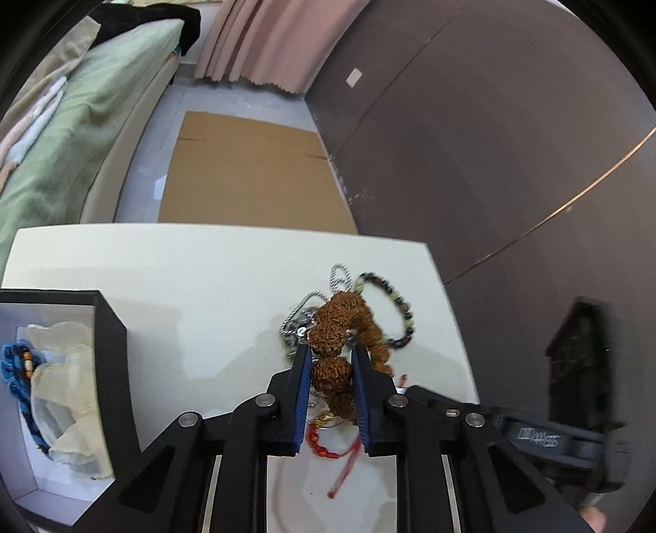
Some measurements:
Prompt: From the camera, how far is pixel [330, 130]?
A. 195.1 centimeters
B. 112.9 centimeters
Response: B

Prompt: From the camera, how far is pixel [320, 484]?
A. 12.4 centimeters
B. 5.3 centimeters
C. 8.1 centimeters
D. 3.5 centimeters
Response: A

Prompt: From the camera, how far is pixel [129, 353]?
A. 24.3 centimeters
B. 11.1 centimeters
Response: B

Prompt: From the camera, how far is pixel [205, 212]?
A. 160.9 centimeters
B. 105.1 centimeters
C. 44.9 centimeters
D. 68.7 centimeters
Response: D

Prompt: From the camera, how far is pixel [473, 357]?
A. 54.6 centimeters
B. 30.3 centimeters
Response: A

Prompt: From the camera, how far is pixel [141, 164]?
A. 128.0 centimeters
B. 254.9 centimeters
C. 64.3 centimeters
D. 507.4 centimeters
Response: C

